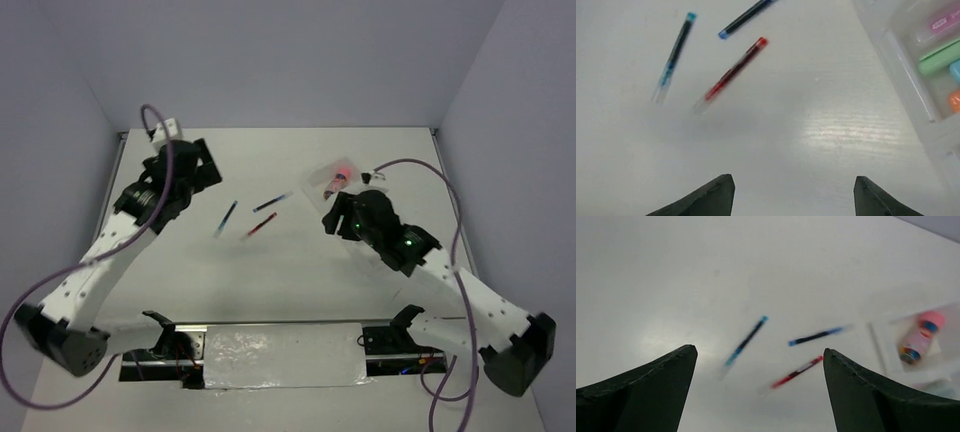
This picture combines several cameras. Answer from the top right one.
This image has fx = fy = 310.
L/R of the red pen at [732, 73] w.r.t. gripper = Left.
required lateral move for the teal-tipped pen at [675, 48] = Left.
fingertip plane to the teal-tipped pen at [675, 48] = 0.312 metres.
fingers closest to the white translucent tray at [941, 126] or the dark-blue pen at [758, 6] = The white translucent tray.
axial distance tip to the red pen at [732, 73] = 0.248 metres.
